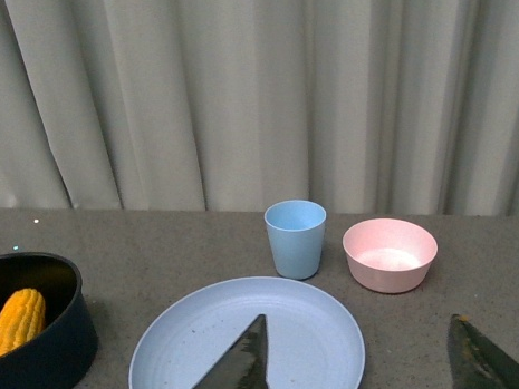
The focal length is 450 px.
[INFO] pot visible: Yes
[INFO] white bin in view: No
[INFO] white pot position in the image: No white pot visible
